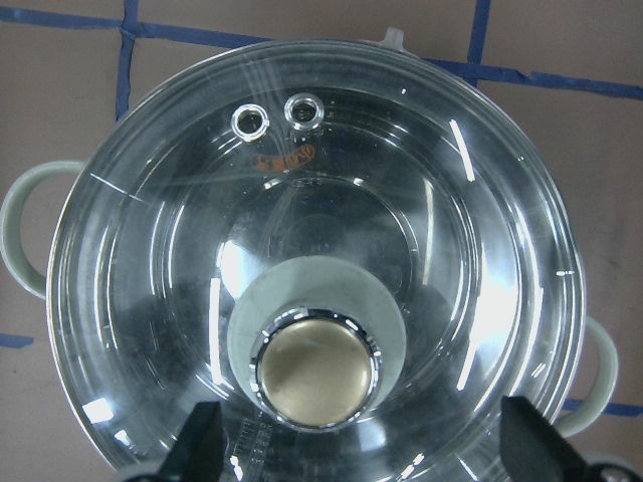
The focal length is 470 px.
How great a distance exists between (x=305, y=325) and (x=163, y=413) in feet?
0.393

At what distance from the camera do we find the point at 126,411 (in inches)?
8.63

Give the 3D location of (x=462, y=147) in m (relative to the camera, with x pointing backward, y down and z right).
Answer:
(-0.206, -0.041, 0.061)

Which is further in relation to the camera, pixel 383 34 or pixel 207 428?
pixel 383 34

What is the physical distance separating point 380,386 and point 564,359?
0.102 m

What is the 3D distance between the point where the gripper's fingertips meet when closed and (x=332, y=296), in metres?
0.039

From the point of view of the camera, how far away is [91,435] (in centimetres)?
21.0

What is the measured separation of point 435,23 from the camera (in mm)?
323

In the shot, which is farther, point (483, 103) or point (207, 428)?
point (483, 103)

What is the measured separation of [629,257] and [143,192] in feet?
1.111

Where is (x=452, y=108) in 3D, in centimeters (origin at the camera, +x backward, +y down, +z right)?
(-19.8, -5.6, 5.5)

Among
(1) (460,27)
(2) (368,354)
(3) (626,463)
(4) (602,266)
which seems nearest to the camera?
(2) (368,354)

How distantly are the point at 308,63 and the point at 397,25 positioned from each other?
0.157 metres

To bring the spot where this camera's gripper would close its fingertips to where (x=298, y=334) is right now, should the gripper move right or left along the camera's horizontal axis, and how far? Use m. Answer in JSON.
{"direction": "left", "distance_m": 0.020}

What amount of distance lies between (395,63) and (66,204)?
151 mm

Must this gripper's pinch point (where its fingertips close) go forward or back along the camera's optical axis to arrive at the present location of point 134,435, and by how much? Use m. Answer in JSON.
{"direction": "forward", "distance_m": 0.059}

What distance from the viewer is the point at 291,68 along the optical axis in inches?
7.83

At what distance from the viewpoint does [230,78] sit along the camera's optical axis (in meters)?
0.199

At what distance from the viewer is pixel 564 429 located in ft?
0.771

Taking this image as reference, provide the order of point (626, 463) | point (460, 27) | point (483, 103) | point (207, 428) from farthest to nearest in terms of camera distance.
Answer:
1. point (626, 463)
2. point (460, 27)
3. point (483, 103)
4. point (207, 428)

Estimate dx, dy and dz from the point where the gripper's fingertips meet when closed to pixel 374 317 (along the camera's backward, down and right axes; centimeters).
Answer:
(-1.0, -3.0, 0.7)

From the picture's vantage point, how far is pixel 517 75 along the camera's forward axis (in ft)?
1.075

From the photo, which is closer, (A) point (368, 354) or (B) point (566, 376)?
(A) point (368, 354)

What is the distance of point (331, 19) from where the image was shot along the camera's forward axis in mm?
323

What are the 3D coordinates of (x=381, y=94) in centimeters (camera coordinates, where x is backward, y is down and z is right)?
(-20.3, -6.3, 2.5)

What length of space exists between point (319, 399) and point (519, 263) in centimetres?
11.9

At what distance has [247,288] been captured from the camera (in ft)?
0.584
